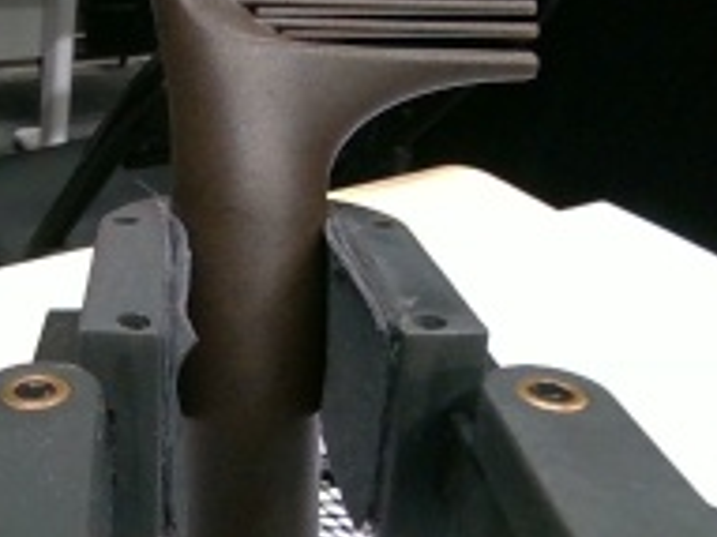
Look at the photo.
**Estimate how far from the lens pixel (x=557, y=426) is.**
2.9 inches.

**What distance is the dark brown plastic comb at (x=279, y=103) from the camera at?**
3.9 inches.

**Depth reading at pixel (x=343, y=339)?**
3.8 inches.

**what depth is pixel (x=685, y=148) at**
42.8 inches.

